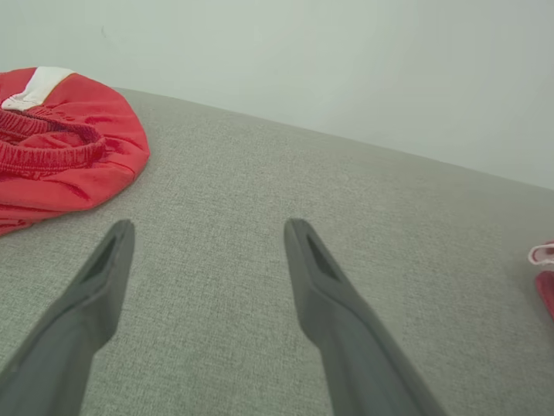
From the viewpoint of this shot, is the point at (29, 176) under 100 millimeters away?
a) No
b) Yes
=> a
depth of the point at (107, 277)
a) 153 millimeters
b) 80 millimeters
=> b
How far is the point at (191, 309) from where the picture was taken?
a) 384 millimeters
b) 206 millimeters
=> b
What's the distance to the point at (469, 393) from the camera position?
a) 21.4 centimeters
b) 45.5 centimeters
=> a
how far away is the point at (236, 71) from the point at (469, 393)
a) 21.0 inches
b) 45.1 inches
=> a
